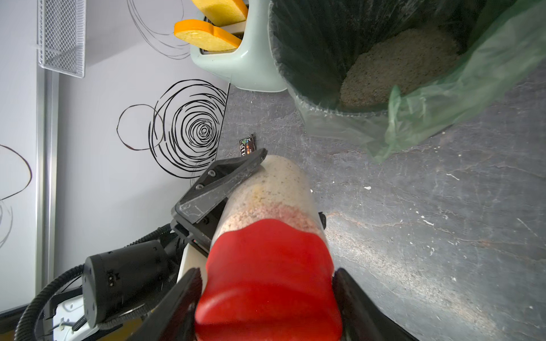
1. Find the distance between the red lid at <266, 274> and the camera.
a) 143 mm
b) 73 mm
b
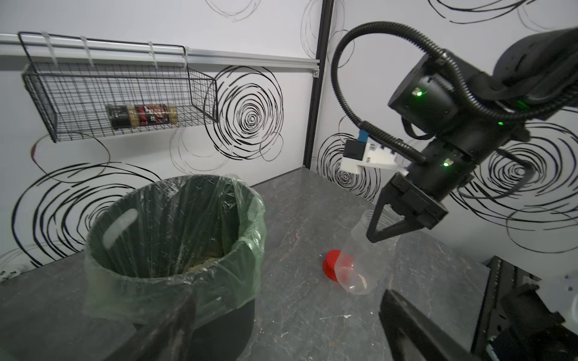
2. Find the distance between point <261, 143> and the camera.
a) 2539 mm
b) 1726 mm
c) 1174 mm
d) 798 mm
d
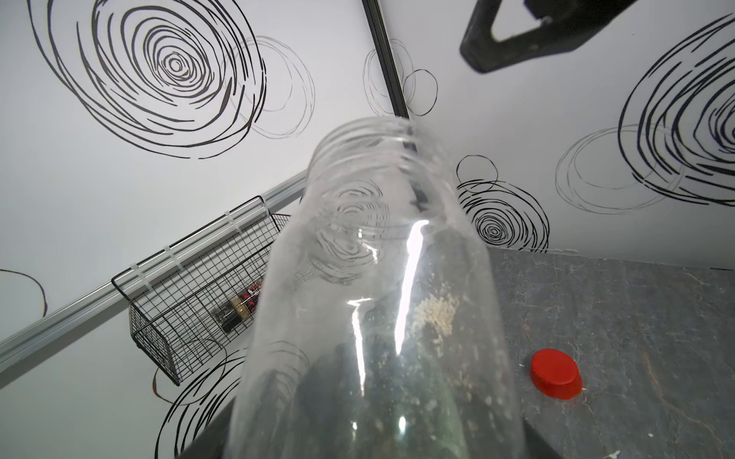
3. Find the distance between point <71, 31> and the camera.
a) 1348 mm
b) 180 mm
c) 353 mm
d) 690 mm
c
